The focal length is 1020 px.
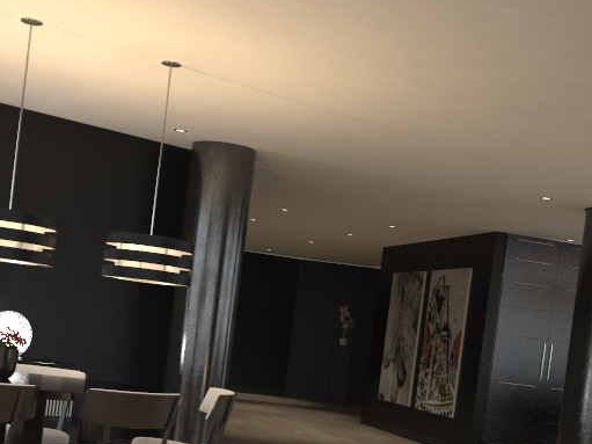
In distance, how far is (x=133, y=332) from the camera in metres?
8.85

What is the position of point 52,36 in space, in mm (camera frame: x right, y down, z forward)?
(-1399, -1053, 6049)

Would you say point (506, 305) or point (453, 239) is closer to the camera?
point (506, 305)

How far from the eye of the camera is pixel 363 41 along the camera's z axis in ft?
17.8

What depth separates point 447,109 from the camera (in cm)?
664

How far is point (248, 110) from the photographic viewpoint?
738 centimetres

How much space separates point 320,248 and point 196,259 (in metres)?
8.94

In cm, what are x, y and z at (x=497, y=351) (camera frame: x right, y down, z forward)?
(241, 155, 1218)

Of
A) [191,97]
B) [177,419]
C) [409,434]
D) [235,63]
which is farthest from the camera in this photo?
[409,434]

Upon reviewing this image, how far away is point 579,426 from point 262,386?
36.0 ft

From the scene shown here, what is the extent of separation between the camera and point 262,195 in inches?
460

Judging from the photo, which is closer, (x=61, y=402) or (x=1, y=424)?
(x=1, y=424)

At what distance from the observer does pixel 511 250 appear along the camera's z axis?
40.4 feet

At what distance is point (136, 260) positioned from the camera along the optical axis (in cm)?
593

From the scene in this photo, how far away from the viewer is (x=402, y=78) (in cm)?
603

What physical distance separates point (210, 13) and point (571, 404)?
5.86 metres

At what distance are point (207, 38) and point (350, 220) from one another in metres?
7.49

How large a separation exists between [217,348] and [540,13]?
15.3ft

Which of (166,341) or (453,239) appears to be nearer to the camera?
(166,341)

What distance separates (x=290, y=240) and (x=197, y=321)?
8174mm

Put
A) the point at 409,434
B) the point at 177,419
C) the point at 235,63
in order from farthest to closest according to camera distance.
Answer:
the point at 409,434, the point at 177,419, the point at 235,63

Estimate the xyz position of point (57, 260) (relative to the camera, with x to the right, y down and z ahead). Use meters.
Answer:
(-1.97, 0.31, 8.42)

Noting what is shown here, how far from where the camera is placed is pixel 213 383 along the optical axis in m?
8.52
